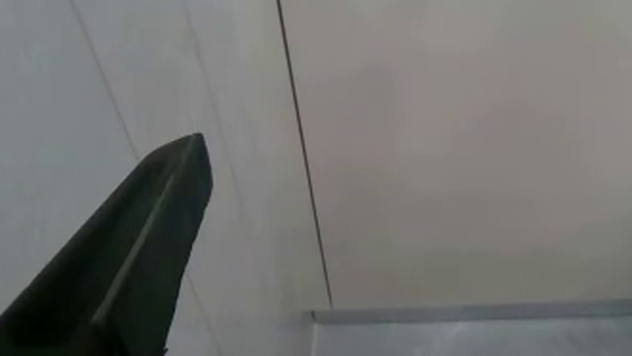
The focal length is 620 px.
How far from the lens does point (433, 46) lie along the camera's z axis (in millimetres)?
476

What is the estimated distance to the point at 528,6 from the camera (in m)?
0.44

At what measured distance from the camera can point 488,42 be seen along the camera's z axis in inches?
18.27

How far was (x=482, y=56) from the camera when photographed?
1.552 feet

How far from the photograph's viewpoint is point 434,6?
45.1cm

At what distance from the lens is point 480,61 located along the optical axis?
47.8cm
